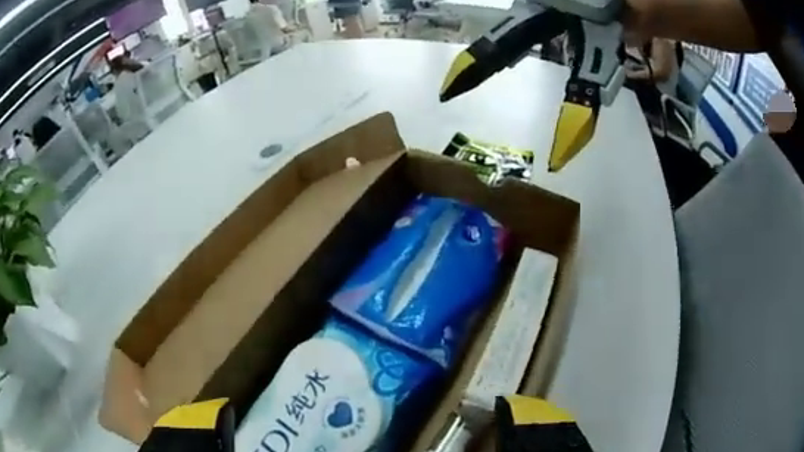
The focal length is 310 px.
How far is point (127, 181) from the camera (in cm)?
55.0
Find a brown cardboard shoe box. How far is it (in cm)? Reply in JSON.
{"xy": [237, 343], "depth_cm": 16.8}
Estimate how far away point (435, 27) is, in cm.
310.5
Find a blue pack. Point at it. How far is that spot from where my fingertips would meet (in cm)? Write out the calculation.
Where the fingertips would meet: at (352, 387), depth ≈ 12.4 cm
Blue pack: at (418, 292), depth ≈ 20.6 cm
Ahead = object depth − fingertip depth = 20.6 − 12.4 = 8.2 cm
Right of the fingertips ≈ 4.3 cm
Down from the fingertips ≈ -3.4 cm
Straight-line distance = √(ahead² + right² + down²) = √(8.2² + 4.3² + (-3.4)²) = 9.9 cm
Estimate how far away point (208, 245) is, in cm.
29.3
